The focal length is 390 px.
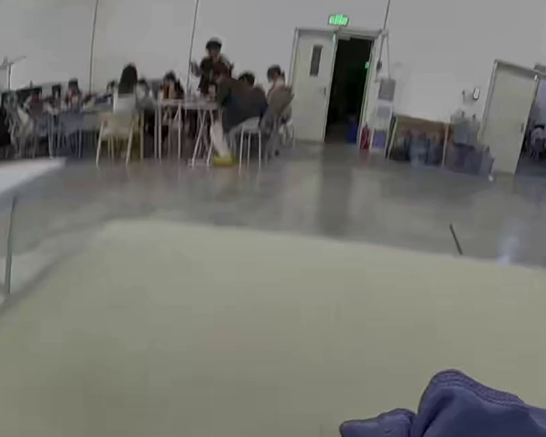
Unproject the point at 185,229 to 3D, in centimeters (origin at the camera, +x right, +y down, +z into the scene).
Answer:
(-28.9, 2.8, 128.6)

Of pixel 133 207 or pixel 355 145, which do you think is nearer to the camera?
pixel 133 207

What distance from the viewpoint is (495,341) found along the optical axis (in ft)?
2.227

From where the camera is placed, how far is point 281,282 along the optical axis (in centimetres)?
94.4

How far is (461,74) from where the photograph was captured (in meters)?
6.182

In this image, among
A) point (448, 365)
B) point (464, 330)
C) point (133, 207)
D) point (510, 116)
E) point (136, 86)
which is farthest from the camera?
point (510, 116)

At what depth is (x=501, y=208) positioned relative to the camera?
4095 mm

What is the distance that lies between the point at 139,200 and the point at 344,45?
4963 millimetres

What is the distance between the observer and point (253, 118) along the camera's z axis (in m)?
4.882

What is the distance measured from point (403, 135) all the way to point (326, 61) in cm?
197.5

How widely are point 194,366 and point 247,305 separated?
8.68 inches

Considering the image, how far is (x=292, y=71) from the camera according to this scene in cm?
692.7

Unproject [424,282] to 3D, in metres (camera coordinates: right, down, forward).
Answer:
(0.393, 0.163, 0.943)

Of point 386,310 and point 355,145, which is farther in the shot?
point 355,145

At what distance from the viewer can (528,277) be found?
3.248 ft

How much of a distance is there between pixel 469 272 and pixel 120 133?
4963 millimetres

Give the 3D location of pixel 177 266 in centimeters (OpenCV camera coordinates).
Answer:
(-25.8, 11.8, 103.0)

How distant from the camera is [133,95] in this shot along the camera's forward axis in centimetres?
482.9

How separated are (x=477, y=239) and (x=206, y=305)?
2770 mm

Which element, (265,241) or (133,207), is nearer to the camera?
(265,241)

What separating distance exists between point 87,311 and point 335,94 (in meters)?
6.966

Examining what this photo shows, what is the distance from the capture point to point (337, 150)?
6.564m

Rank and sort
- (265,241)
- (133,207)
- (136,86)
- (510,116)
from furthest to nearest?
(510,116) → (136,86) → (133,207) → (265,241)
